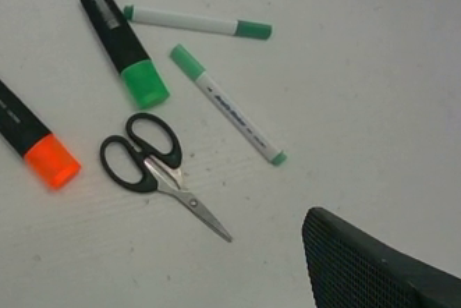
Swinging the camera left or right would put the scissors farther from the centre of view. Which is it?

right

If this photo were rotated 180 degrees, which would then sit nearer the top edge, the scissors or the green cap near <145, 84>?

the scissors

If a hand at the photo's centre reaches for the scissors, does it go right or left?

left

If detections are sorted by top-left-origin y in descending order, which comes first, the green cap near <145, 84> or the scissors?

the scissors

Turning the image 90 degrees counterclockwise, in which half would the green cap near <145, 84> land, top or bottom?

bottom

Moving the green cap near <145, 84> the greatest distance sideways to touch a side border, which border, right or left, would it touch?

right

